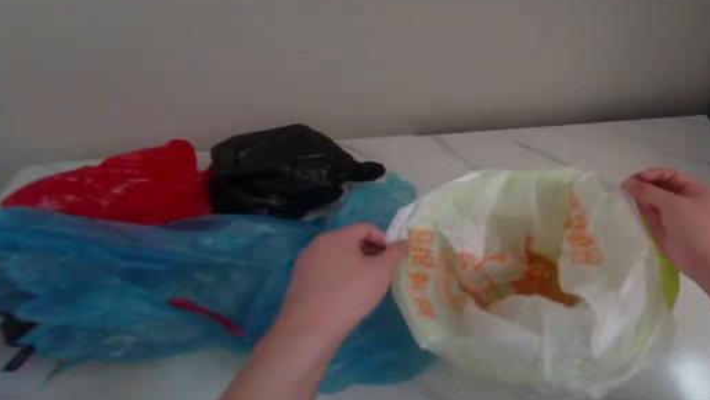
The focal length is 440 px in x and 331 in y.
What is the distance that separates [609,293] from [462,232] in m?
0.167

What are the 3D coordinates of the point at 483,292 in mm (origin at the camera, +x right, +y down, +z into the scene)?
(137, 138, 489)

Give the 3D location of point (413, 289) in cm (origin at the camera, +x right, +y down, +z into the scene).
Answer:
(5.0, 10.2, 40.2)

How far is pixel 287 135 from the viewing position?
706 mm

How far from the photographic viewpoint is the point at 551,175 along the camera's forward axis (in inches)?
16.83

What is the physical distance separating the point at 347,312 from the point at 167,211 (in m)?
0.422

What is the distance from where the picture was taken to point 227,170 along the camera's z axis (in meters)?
0.686

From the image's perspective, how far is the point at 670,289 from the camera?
12.94 inches

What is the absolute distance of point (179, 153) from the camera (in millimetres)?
775

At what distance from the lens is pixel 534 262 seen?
21.43 inches

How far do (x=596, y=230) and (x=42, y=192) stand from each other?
66.7 cm

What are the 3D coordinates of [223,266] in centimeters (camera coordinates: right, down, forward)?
(-12.9, 9.3, 59.3)

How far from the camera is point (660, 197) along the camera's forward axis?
30.2cm

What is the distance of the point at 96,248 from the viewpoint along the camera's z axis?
1.903ft

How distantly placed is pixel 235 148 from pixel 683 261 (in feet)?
1.941

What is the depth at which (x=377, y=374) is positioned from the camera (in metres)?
0.519
